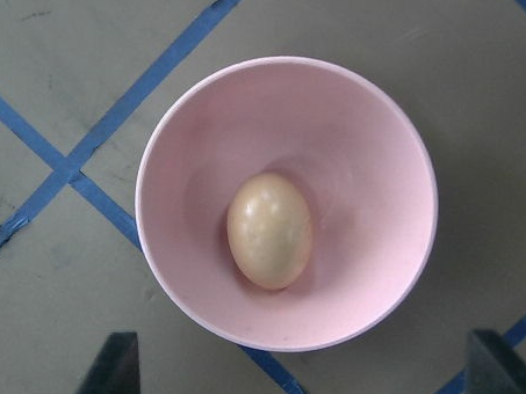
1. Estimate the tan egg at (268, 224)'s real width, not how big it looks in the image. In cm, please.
4.1
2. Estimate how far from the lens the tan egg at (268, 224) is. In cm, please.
25.9
